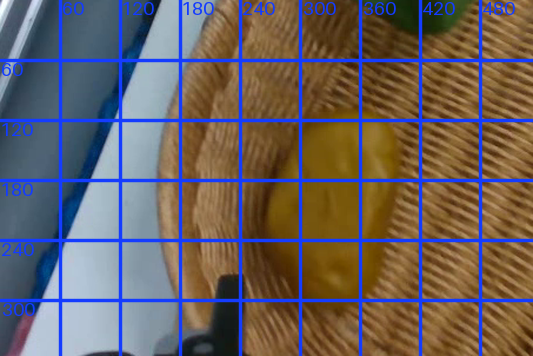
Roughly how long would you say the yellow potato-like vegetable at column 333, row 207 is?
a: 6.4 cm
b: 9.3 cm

b

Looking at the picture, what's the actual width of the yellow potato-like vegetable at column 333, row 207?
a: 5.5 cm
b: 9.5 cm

a

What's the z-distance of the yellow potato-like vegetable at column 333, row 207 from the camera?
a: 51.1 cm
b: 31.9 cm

b

